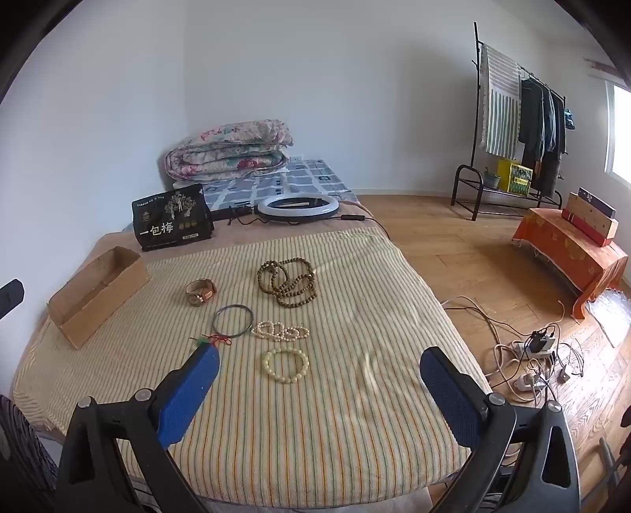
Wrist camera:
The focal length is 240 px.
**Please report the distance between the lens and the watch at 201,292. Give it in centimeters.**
39.3 centimeters

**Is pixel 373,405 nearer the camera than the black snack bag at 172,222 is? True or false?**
True

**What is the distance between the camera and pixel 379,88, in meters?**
1.395 meters

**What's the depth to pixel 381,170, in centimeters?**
180.2 centimeters

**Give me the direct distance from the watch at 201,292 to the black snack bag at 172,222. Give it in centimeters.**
31.6 centimeters

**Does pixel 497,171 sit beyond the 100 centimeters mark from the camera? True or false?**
True

